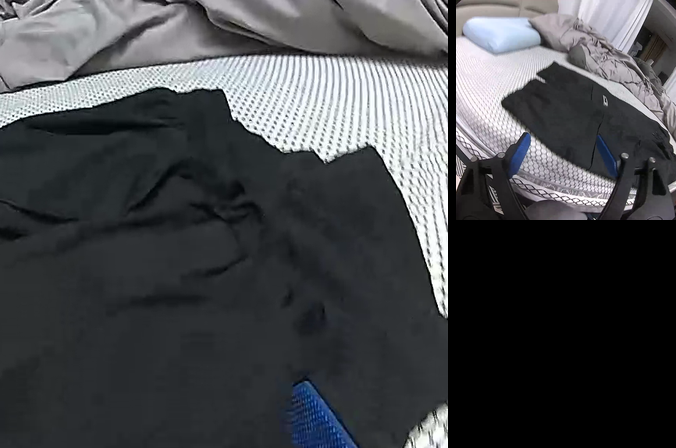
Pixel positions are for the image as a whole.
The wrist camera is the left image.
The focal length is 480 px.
Distance of the crumpled grey duvet near (68, 21) from the lens?
Answer: I'd estimate 22.6 inches.
What's the spatial distance between the point at (285, 48) and the pants near (68, 294)?
Answer: Around 19.0 inches.
Please report the distance between the lens and the pants near (68, 294).
Answer: Around 7.9 inches.
How far is the crumpled grey duvet near (68, 21) located from the point at (332, 103)?
Answer: Just about 14.5 inches.
At what distance from the camera does the point at (161, 262) appear?
Answer: Roughly 8.8 inches.
what depth is the point at (9, 243) at
Answer: The point at (9, 243) sits about 9.3 inches away.
How far is the point at (332, 103) from where the picture was taken?
Answer: 17.0 inches from the camera.
Can you tell if the point at (165, 424) is more than 10 inches away from the camera? (yes/no)
Answer: No
